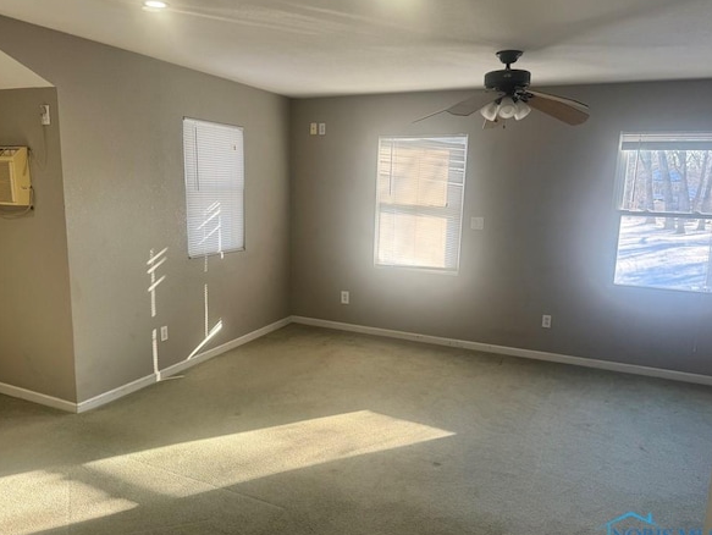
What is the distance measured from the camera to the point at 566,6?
95.0 inches

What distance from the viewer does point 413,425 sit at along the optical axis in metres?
3.41

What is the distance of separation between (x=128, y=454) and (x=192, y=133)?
247 cm

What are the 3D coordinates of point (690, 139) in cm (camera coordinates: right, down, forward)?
(261, -99, 414)

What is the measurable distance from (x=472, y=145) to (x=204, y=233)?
2523mm

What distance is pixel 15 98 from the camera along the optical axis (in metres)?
3.22

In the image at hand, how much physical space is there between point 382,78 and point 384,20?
1.62m

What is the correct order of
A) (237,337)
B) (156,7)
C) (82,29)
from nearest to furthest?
(156,7) < (82,29) < (237,337)

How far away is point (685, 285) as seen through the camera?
428cm

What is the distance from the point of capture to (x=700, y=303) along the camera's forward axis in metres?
4.24

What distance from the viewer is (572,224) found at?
4.55m

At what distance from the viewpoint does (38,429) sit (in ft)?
10.5

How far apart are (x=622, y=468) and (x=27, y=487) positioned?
10.5ft

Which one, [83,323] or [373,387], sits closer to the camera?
[83,323]

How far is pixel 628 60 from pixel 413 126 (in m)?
1.97

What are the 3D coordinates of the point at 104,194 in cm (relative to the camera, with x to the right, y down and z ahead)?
(-168, -49, 347)

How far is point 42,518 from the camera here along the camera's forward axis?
7.77ft

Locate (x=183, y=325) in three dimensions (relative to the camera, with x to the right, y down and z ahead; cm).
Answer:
(-142, 48, 427)

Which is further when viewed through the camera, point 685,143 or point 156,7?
point 685,143

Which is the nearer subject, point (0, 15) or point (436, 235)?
point (0, 15)

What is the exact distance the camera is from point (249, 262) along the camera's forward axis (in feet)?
16.5

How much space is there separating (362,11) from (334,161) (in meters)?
2.86

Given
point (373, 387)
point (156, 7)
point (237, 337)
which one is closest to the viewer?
point (156, 7)
